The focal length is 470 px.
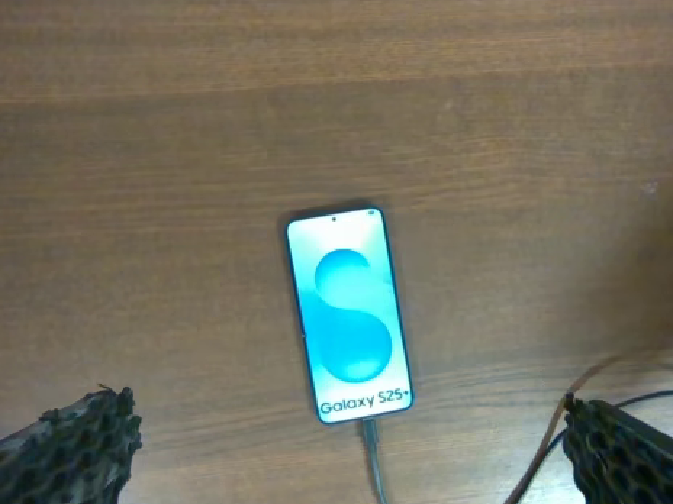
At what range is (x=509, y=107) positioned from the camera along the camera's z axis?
371 millimetres

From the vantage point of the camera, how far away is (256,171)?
362mm

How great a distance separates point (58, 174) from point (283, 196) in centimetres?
16.5

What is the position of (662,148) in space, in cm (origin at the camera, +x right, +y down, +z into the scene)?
(27.2, -8.7, 37.7)

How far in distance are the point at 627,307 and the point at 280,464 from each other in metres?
0.308

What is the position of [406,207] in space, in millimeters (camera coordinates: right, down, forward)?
(55, -35, 368)

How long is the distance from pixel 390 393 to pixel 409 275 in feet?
0.300

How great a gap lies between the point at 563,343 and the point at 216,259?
0.934 feet

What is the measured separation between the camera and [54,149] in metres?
0.355

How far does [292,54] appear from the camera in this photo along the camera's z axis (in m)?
0.363

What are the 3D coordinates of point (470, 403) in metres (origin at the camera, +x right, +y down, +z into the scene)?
(0.108, 0.122, 0.371)

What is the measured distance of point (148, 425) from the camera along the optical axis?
1.182ft

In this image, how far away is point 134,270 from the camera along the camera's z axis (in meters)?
0.359

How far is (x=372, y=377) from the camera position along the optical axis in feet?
1.175

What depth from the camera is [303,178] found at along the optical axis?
0.364 m

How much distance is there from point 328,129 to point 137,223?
16.0 cm

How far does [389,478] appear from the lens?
0.369 metres

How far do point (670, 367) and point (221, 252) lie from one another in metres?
0.382
